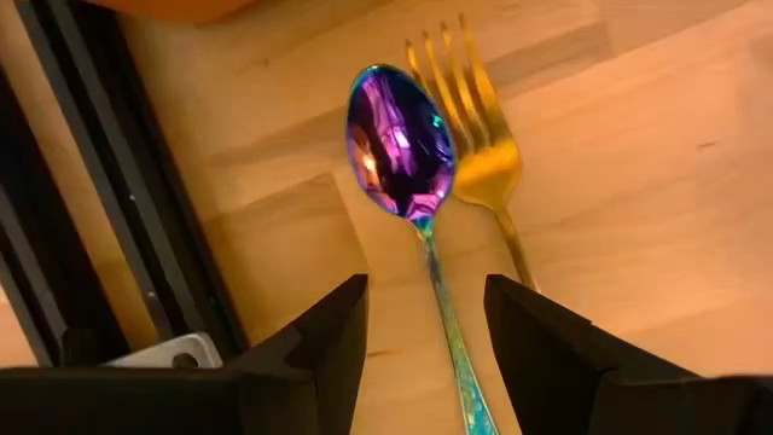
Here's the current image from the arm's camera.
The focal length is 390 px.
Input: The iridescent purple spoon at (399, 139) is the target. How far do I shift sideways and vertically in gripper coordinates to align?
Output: Left: 8 mm, up: 39 mm.
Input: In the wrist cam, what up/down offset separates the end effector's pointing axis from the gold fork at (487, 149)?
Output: Up: 35 mm.
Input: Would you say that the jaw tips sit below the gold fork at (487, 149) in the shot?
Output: Yes.
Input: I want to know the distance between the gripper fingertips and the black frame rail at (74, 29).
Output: 132 mm.
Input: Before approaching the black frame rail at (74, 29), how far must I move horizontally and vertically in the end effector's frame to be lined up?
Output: Left: 106 mm, up: 70 mm.
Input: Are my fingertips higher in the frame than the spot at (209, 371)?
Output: Yes.
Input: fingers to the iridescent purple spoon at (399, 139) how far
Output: 43 mm.
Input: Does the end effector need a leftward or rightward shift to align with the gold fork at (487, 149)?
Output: Right.
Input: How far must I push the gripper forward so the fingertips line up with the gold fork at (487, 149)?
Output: 27 mm.
